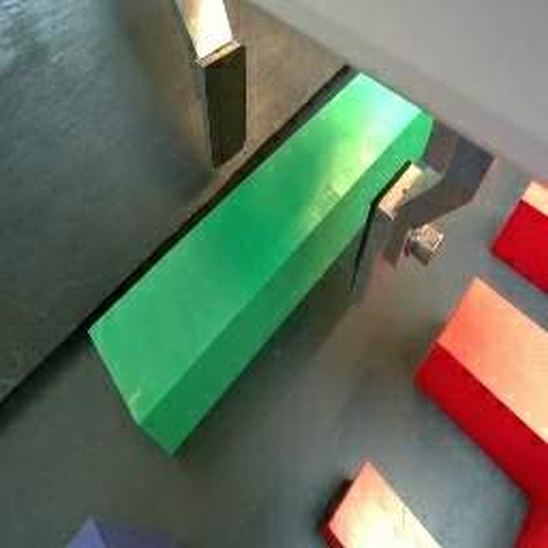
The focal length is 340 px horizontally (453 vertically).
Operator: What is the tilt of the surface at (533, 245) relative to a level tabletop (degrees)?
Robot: ~89 degrees
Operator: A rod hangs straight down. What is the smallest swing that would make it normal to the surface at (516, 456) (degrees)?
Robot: ~90 degrees
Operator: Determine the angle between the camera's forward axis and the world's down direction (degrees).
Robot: ~34 degrees
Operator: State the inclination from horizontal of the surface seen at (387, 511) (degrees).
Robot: ~0 degrees
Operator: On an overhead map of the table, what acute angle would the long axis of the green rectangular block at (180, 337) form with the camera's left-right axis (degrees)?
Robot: ~44 degrees
